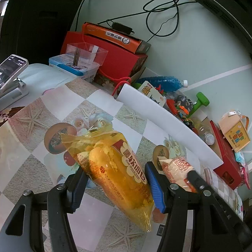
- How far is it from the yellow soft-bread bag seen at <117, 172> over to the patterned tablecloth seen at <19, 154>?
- The yellow soft-bread bag seen at <117, 172> and the patterned tablecloth seen at <19, 154> sit about 0.124 metres from each other.
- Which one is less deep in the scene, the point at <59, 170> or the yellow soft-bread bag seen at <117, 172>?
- Comparing how far the point at <59, 170> and the yellow soft-bread bag seen at <117, 172> are from the camera, the nearer is the yellow soft-bread bag seen at <117, 172>.
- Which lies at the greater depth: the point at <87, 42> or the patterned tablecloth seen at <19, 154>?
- Looking at the point at <87, 42> and the patterned tablecloth seen at <19, 154>, the one further back is the point at <87, 42>.
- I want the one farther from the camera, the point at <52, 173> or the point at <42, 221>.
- Ranking the point at <52, 173> and the point at <42, 221> by depth, the farther comes out as the point at <52, 173>.
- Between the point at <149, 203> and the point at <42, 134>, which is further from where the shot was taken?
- For the point at <42, 134> versus the point at <149, 203>, the deeper object is the point at <42, 134>.
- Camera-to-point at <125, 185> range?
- The point at <125, 185> lies at roughly 0.086 metres from the camera.
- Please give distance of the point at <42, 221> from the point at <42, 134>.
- The 3D distance between the point at <42, 221> and the point at <42, 134> comes to 0.113 metres.
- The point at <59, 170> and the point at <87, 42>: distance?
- The 3D distance between the point at <59, 170> and the point at <87, 42> comes to 0.415 metres.
